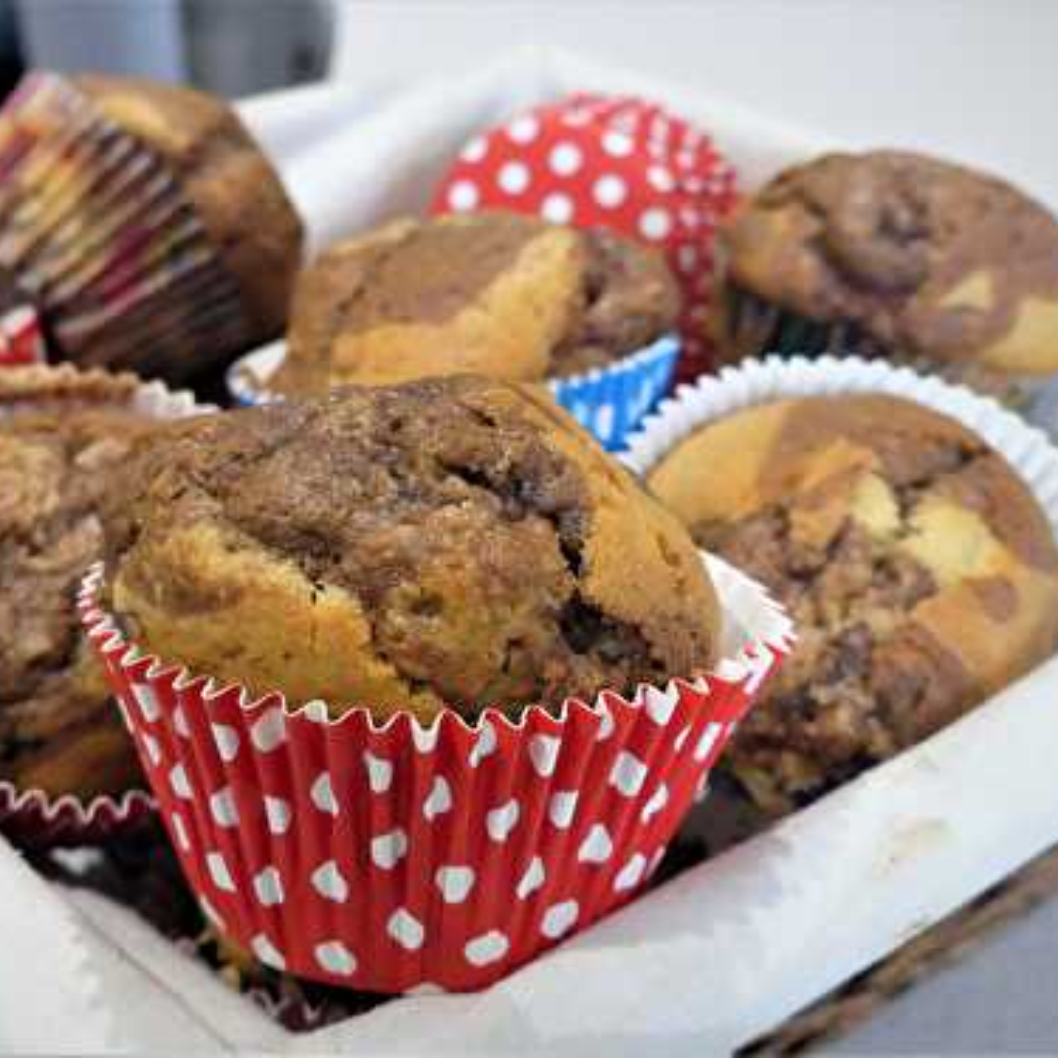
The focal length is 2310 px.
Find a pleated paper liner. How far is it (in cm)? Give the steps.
Position in the image: (424, 808)
Edges: (170, 830), (701, 780)
Apparent size = √((701 - 170)² + (830 - 780)²) = 533 px
Physical size ≈ 5.8 cm
Distance = focal length · physical size / apparent size = 2310 · 5.8 / 533 = 25.1 cm
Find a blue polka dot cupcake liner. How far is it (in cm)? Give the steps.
Position in the image: (576, 396)
Edges: (227, 379), (667, 390)
Apparent size = √((667 - 227)² + (390 - 379)²) = 440 px
Physical size ≈ 6.4 cm
Distance = focal length · physical size / apparent size = 2310 · 6.4 / 440 = 33.6 cm
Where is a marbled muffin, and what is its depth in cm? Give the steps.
Position in the image: (410, 557)
Edges: (139, 534), (709, 585)
Apparent size = √((709 - 139)² + (585 - 534)²) = 572 px
Physical size ≈ 5.9 cm
Distance = focal length · physical size / apparent size = 2310 · 5.9 / 572 = 23.8 cm
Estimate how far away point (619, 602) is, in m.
0.244
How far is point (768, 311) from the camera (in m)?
0.355
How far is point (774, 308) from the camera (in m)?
0.353
